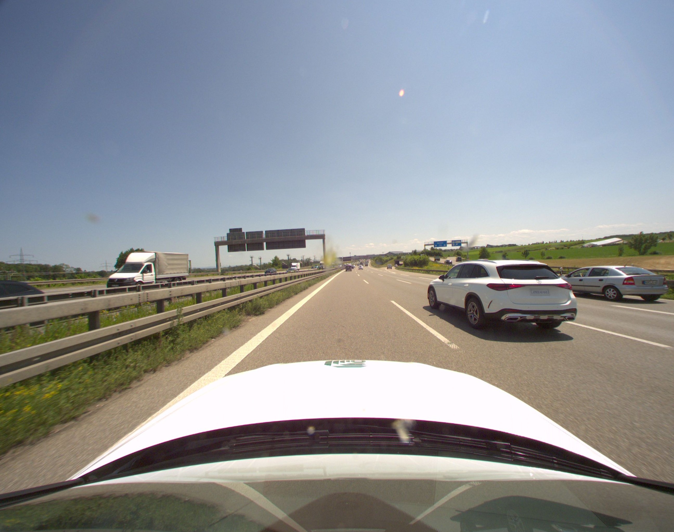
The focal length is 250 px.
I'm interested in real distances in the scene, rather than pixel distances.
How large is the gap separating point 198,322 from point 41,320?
119 inches

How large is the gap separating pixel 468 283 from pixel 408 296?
6.62 meters

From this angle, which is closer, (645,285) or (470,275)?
(470,275)

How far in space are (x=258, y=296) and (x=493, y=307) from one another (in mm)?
6648

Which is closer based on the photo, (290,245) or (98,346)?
(98,346)

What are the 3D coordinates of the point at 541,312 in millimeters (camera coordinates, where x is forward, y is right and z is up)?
(4130, 3274, -770)

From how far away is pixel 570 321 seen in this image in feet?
13.1

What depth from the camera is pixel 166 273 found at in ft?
73.7

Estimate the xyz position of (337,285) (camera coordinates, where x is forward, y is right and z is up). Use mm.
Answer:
(21461, -338, -1736)

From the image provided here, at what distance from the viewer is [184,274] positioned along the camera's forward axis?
976 inches

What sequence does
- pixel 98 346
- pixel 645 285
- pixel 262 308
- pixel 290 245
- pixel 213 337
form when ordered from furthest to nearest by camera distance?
pixel 290 245 → pixel 645 285 → pixel 262 308 → pixel 213 337 → pixel 98 346

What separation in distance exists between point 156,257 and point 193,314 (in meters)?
21.4

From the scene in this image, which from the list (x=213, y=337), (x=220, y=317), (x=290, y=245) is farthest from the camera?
(x=290, y=245)

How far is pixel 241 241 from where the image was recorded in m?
55.3

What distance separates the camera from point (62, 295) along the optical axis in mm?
5609

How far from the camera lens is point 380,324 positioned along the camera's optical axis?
6654mm

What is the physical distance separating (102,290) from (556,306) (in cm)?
1000

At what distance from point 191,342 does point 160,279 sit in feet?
70.4

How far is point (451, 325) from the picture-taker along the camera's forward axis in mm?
6430

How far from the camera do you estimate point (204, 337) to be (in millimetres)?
5037

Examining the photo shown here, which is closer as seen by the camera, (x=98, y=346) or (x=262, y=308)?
(x=98, y=346)

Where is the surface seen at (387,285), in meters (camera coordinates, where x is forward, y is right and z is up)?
(20.96, 3.78, -1.69)

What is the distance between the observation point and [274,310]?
8.99 meters
